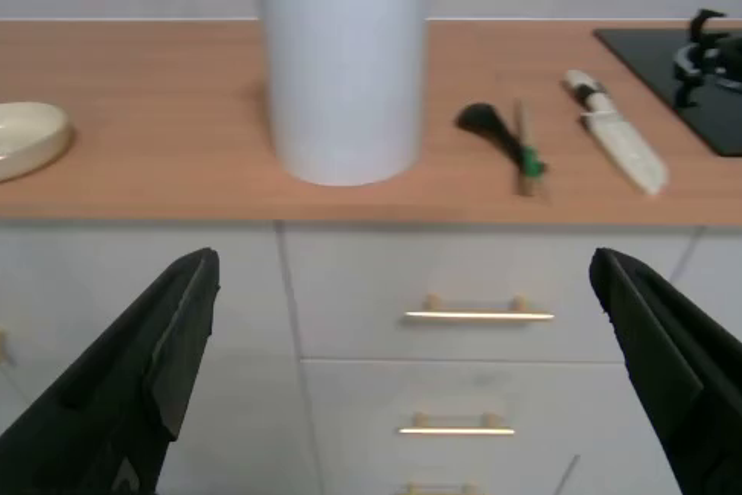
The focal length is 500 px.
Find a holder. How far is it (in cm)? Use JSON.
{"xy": [342, 89], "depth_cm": 35.7}
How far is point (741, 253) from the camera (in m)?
0.437
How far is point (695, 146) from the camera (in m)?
0.474
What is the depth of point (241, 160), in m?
0.436
